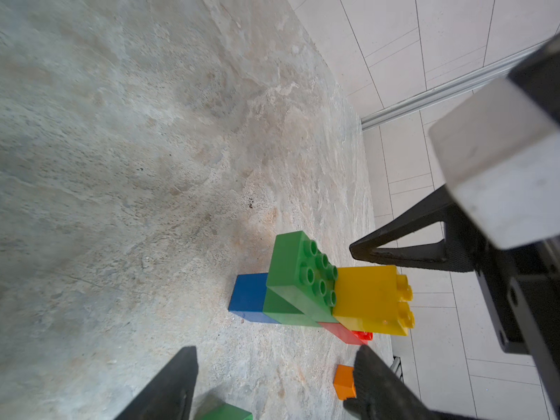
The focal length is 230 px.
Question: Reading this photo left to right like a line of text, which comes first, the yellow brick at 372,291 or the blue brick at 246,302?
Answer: the blue brick

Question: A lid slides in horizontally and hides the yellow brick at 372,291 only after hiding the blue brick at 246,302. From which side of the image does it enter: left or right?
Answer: left

